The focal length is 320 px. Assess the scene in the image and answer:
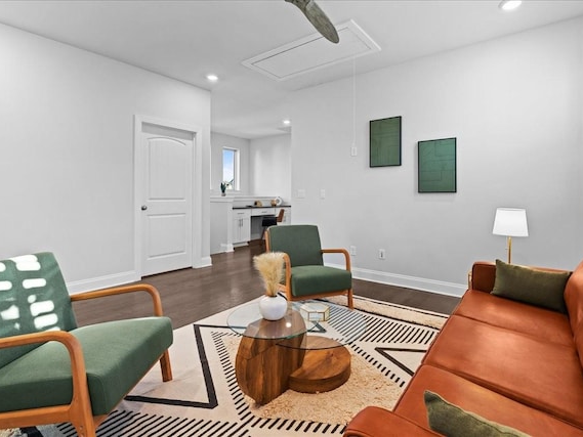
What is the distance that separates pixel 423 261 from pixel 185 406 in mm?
3020

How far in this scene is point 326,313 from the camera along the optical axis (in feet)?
6.26

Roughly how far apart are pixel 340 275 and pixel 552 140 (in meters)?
2.40

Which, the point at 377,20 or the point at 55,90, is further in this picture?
the point at 55,90

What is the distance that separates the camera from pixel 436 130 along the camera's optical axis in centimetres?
364

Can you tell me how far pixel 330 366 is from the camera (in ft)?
6.10

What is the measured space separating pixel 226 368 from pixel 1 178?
3027 millimetres

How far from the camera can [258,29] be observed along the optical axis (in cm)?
323

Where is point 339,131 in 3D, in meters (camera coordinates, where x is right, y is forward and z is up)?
(0.68, 4.45, 1.22)

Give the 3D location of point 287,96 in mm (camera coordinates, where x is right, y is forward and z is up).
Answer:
(-62, 5320, 2028)

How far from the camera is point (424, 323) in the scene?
270 cm

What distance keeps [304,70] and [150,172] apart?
2.51 metres

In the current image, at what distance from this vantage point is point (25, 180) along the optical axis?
3.37 meters

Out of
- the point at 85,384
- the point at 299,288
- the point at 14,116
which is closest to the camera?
the point at 85,384

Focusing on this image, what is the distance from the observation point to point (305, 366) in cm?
186

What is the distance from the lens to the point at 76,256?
12.3 ft

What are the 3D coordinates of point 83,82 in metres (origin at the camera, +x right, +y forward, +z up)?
(-2.41, 3.78, 1.58)

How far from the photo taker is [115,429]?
1.54m

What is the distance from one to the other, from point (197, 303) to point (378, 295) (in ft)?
6.48

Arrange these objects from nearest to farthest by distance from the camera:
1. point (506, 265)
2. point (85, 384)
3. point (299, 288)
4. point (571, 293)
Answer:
1. point (85, 384)
2. point (571, 293)
3. point (506, 265)
4. point (299, 288)

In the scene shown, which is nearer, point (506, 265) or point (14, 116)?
point (506, 265)

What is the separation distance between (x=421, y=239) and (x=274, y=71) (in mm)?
2848

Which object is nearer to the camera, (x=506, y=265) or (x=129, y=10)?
(x=506, y=265)
